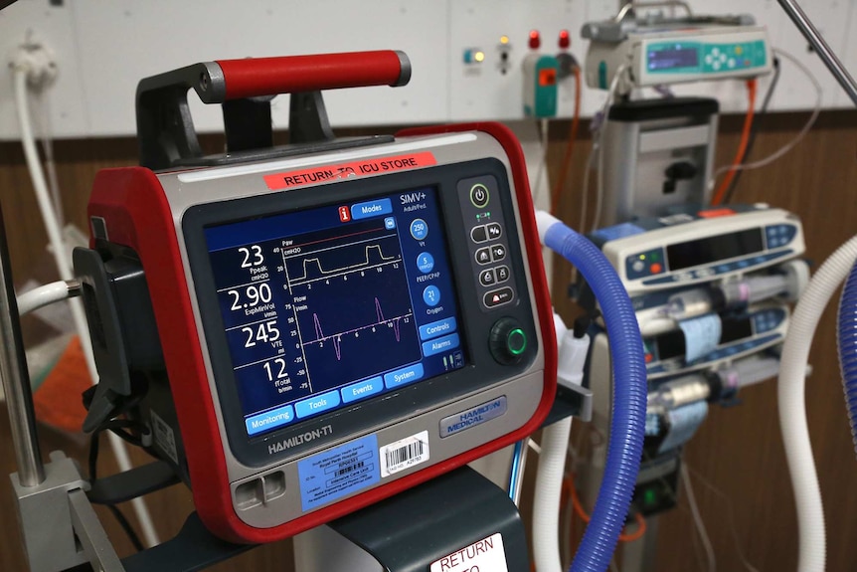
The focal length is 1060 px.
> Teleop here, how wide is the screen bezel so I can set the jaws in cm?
roughly 21.7 centimeters
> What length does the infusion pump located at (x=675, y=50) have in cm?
roughly 18.6 centimeters
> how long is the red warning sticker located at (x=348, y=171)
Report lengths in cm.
roughly 11.2 centimeters
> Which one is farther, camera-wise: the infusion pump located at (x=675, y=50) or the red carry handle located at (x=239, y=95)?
the infusion pump
